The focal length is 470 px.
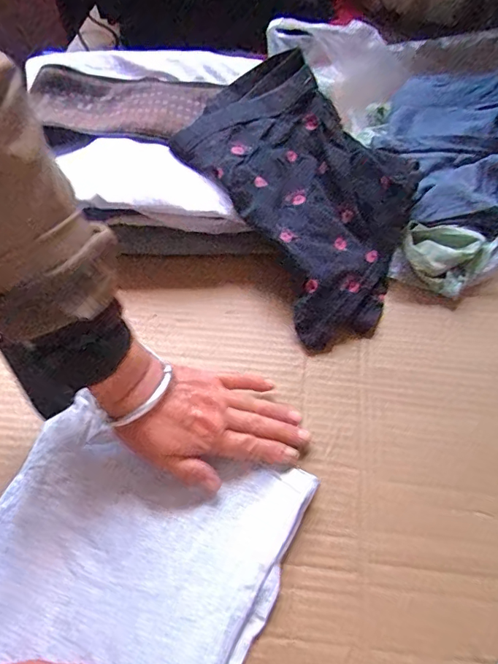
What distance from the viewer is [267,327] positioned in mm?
450

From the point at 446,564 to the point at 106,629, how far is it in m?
0.249

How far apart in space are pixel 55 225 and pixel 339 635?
1.078 ft

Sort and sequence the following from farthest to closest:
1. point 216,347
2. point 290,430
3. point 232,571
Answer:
point 216,347 → point 290,430 → point 232,571

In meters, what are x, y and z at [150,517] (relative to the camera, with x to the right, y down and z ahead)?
(-0.075, 0.142, 0.357)

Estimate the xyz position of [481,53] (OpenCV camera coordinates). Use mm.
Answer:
(307, -367, 618)

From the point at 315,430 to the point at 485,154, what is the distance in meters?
0.383

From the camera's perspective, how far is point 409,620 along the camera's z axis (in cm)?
33.2

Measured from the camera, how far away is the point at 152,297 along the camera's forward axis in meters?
0.472

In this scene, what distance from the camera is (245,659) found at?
31.4 centimetres

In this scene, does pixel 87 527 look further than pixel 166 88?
No

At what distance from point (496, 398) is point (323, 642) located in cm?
24.4

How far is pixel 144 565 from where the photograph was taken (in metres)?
0.339

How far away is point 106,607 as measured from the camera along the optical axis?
32.6 cm

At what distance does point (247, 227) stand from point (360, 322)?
0.142 meters

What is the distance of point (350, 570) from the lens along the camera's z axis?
0.347 metres

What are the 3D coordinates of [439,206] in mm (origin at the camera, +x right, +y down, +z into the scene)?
(205, -134, 503)

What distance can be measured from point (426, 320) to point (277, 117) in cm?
26.7

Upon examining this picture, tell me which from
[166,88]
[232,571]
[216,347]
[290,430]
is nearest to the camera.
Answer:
[232,571]

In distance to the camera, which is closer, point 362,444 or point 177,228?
point 362,444

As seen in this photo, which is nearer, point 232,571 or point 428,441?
point 232,571

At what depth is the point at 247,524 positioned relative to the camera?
1.150 feet

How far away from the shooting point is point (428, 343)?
44.4cm
